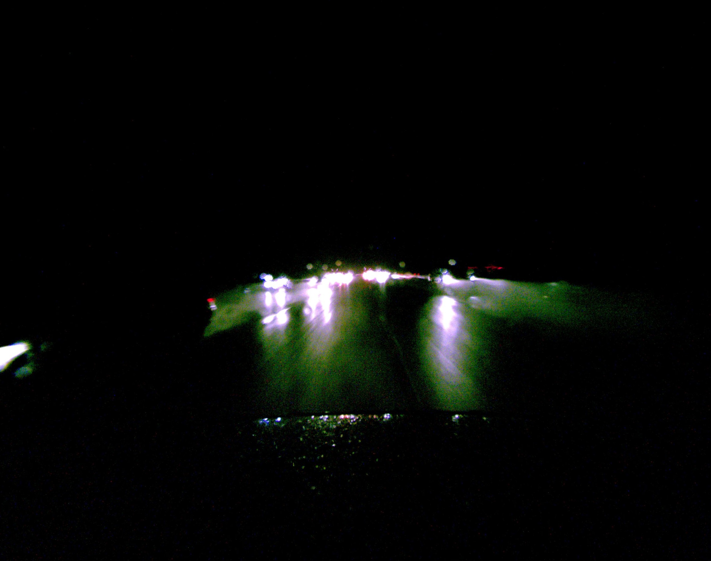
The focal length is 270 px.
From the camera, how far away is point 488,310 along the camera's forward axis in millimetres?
10519

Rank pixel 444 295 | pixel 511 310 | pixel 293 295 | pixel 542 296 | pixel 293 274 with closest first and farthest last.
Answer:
1. pixel 511 310
2. pixel 542 296
3. pixel 444 295
4. pixel 293 295
5. pixel 293 274

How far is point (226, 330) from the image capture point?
822 centimetres

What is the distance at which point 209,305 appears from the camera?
24.0 ft

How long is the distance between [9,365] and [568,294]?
1691 centimetres

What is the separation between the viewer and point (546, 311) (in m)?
9.98

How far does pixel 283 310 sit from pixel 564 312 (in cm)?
1101

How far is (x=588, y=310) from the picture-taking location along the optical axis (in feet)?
33.4

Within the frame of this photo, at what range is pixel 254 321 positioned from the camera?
991cm

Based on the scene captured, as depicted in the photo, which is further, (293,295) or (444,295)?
(293,295)

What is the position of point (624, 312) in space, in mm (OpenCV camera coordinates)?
(9248, 1057, 9583)

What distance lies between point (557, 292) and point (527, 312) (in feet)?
16.0

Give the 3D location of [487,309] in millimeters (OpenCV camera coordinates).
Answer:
(5254, 1116, 11118)

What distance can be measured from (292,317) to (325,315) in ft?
4.16

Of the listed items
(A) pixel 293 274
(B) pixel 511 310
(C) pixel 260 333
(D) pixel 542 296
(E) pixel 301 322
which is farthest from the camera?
(A) pixel 293 274

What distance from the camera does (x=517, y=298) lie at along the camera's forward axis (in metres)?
14.3

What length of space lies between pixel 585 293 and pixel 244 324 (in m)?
13.8

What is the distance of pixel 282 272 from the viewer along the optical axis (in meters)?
64.5

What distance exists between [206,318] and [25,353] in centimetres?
357

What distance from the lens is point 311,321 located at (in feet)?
31.3

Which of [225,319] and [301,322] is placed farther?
[225,319]

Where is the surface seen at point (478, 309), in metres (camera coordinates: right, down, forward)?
(4.82, 1.13, 10.95)

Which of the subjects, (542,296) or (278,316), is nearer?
(278,316)
